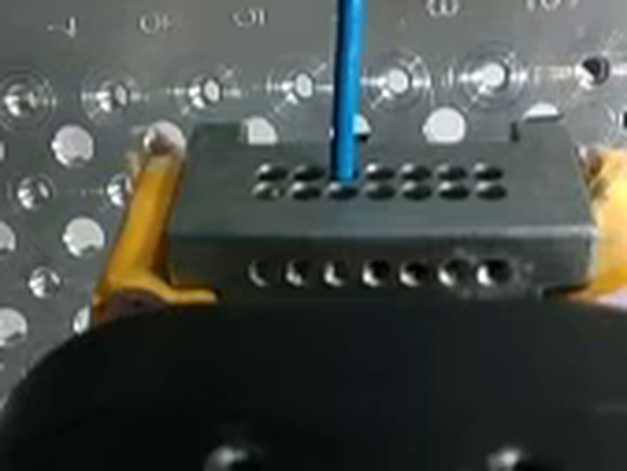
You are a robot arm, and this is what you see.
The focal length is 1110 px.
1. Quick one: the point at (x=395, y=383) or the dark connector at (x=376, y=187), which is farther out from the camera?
The dark connector at (x=376, y=187), it's more distant.
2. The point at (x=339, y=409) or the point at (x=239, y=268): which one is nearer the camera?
That's the point at (x=339, y=409).
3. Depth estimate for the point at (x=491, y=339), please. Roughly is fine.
It's about 8 centimetres away.
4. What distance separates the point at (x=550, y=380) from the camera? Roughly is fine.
I'd say 8 centimetres.
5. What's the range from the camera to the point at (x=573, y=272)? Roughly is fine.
Somewhere near 11 centimetres.
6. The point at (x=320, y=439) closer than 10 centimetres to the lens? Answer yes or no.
Yes.
